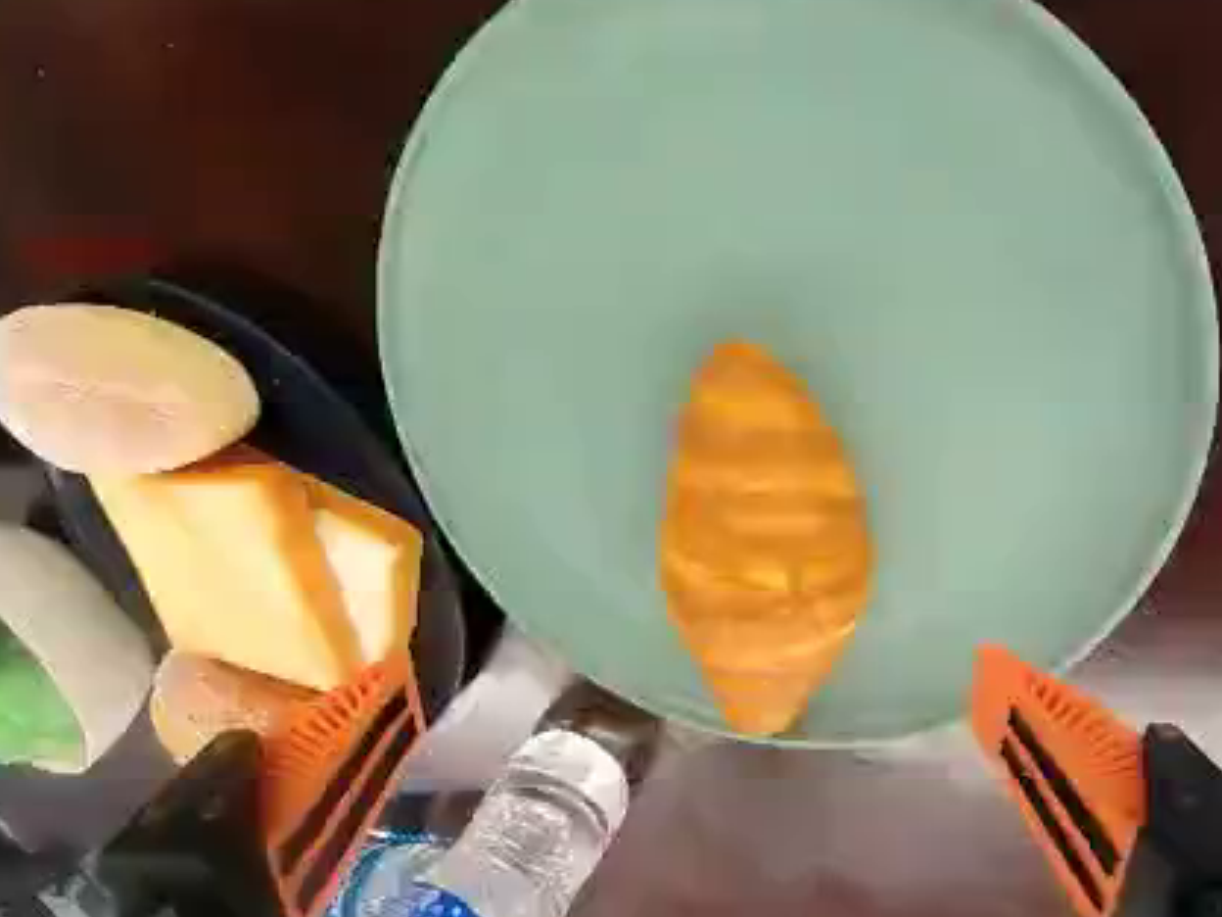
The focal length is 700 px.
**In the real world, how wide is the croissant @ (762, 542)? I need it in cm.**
6.4

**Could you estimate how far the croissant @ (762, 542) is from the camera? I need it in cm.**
20.2

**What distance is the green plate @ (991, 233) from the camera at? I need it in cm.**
17.6

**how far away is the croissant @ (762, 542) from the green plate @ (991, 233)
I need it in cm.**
9.9

